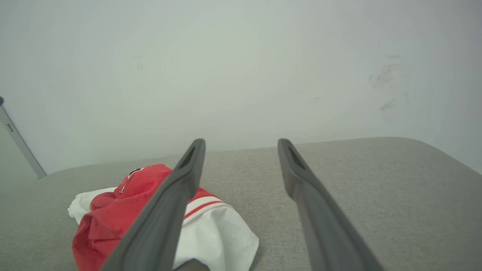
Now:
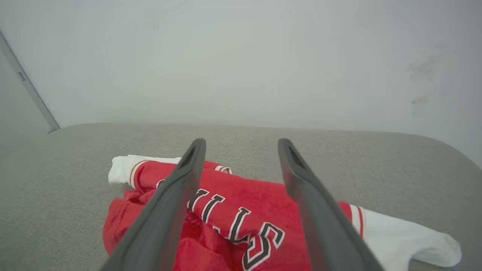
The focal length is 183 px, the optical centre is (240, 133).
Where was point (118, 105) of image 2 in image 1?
[106, 146]
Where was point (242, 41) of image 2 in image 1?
[219, 74]
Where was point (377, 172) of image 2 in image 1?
[355, 172]
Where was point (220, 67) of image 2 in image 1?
[202, 99]
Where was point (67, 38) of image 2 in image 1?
[56, 87]
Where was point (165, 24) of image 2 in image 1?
[148, 66]
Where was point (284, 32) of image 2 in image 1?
[255, 62]
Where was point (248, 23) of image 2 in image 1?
[223, 58]
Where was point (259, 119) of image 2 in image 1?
[245, 142]
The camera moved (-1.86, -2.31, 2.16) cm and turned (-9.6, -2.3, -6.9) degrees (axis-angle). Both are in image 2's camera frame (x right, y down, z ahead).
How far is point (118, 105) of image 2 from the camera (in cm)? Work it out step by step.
Same point in image 1: (106, 146)
Lens distortion: small
Without the rotation = (106, 146) rotated by (9.6, 2.3, 6.9) degrees = (117, 100)
Disparity in y = 100 - 105 = -5 px, too small to triangulate
Depth by eye ~ 71.5 cm
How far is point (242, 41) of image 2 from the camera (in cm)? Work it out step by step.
Same point in image 1: (219, 74)
Lens distortion: small
Without the rotation = (219, 74) rotated by (9.6, 2.3, 6.9) degrees = (235, 36)
Disparity in x = 235 - 242 = -7 px, too small to triangulate
Depth by eye ~ 50.3 cm
